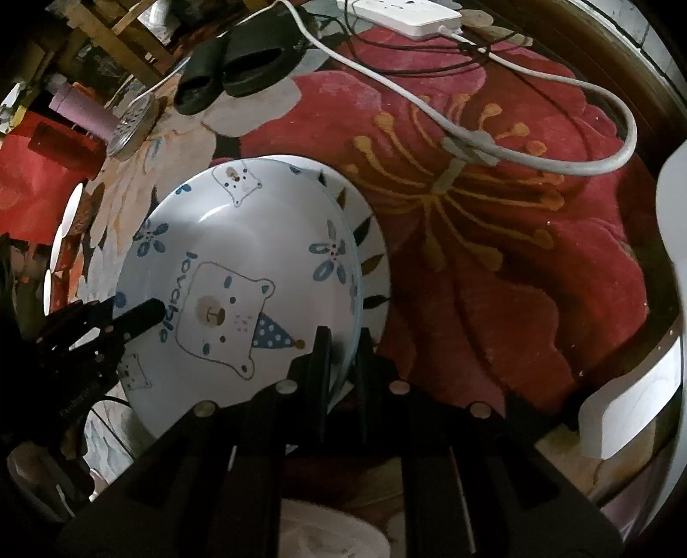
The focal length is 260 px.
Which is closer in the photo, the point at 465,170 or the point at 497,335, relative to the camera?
the point at 497,335

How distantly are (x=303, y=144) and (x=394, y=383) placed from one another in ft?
0.683

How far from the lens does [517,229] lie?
153mm

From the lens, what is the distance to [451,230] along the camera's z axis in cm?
16.7

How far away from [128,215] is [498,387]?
1.506ft

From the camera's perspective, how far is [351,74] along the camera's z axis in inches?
8.64

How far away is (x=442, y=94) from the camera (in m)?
0.189

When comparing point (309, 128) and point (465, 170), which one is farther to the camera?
point (309, 128)

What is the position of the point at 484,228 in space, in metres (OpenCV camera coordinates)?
(0.100, -0.031, 0.160)

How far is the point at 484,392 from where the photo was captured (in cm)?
14.1

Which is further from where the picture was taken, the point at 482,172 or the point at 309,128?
the point at 309,128

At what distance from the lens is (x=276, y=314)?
0.150 m

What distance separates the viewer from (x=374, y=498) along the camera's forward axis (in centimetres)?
14.4

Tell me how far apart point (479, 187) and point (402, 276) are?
0.293 ft

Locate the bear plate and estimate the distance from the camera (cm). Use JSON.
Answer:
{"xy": [223, 279], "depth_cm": 16.7}

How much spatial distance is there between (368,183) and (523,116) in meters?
0.167

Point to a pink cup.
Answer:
(82,112)

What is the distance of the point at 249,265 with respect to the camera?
16.4 cm

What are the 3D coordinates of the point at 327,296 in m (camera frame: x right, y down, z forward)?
(-0.006, 0.012, 0.141)
